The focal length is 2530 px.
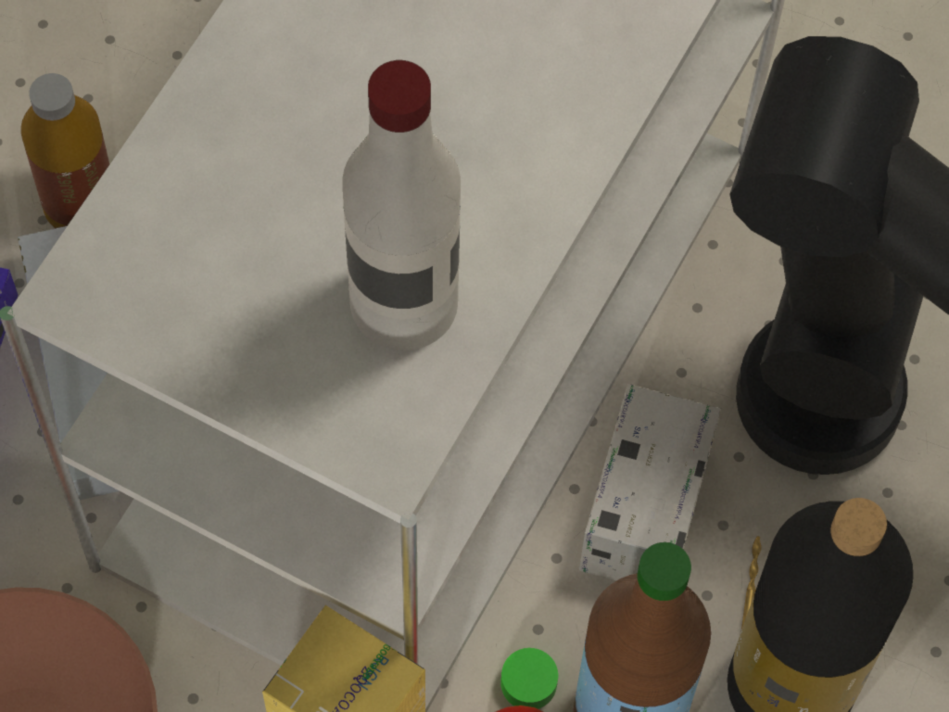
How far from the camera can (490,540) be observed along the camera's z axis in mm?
1769

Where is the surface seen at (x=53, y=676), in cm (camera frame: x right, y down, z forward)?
(-28.8, 21.9, 172.9)

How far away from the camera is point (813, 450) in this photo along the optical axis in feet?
5.827

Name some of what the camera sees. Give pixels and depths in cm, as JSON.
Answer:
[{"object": "cap", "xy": [529, 678], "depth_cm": 172.0}]

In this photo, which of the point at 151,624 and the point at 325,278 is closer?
the point at 325,278

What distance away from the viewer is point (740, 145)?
189.0cm

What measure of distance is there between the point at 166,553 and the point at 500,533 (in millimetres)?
234

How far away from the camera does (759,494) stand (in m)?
1.799

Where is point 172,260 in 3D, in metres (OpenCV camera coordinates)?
(-0.168, -0.053, 1.413)

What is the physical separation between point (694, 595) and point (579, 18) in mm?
362

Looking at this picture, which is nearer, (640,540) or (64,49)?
(640,540)

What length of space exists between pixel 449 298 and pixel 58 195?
0.546 m

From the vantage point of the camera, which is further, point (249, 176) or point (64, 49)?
point (64, 49)

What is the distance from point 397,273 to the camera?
1306 millimetres

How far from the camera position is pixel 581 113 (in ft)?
4.781

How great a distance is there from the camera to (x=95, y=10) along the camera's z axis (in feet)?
6.428

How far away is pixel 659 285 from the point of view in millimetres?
1854
